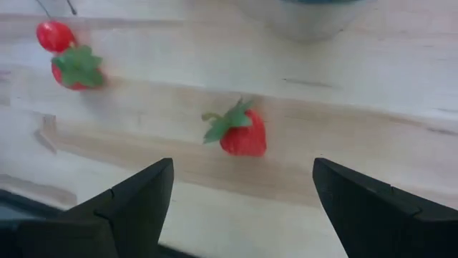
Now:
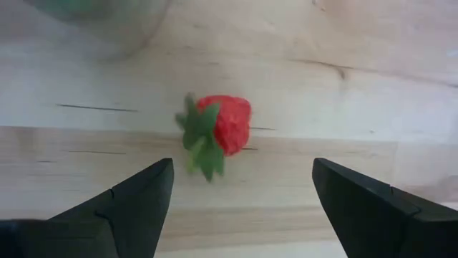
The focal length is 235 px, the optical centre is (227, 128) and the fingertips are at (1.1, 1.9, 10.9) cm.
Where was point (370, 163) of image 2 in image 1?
out of view
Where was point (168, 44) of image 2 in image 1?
[379, 28]
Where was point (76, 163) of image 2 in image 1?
[287, 125]
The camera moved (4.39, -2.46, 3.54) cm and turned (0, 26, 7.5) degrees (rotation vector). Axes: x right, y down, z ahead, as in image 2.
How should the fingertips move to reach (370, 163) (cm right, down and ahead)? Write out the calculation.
Match in image 1: out of view, so can't triangulate
Depth by eye ≈ 15.4 cm
Right of the camera = (x − centre x) × depth ÷ focal length = (370 − 227) × 15.4 ÷ 235 = 9.4 cm
Down from the camera = (y − centre y) × depth ÷ focal length = (163 − 128) × 15.4 ÷ 235 = 2.3 cm
From the fingertips = (right, down, depth) − fingertips = (9.4, 2.3, 15.4) − (1.1, 1.9, 10.9) = (8.3, 0.4, 4.5) cm
Between the fingers? no
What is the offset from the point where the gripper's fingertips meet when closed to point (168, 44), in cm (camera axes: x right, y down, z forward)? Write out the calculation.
Match in image 1: (379, 28)
Lens distortion: small
Corrected for the turn = (379, 28) rotated by (0, -26, -7.5) degrees = (244, 33)
Parallax in x = 244 − 168 = 76 px
Pixels from centre = 244 − 227 = 17 px
Depth = (focal length × move right − pixels from centre × move ahead) ÷ parallax = (235 × 4.39 − 17 × 3.54) ÷ 76 = (1031.65 − 60.18) ÷ 76 = 971.47 ÷ 76 = 12.8 cm
Right of the camera = (x − centre x) × depth ÷ focal length = (168 − 227) × 12.8 ÷ 235 = -3.2 cm
Down from the camera = (y − centre y) × depth ÷ focal length = (44 − 128) × 12.8 ÷ 235 = -4.6 cm
From the fingertips = (right, down, depth) − fingertips = (-3.2, -4.6, 12.8) − (1.1, 1.9, 10.9) = (-4.3, -6.5, 1.9) cm
Between the fingers? no
